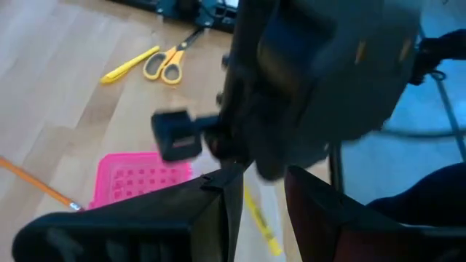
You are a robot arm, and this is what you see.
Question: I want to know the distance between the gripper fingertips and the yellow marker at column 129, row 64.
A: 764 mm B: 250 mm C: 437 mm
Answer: C: 437 mm

